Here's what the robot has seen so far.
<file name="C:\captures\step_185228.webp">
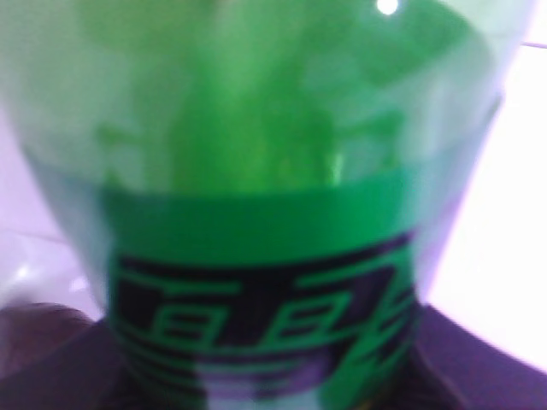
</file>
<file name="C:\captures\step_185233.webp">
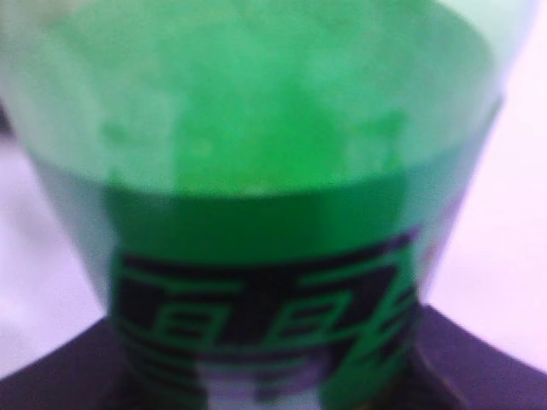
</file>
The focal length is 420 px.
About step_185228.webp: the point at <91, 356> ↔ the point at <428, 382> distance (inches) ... 2
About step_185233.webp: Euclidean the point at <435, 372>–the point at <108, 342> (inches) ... 2
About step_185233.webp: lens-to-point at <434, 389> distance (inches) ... 2
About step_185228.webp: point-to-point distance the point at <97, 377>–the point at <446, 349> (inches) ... 2
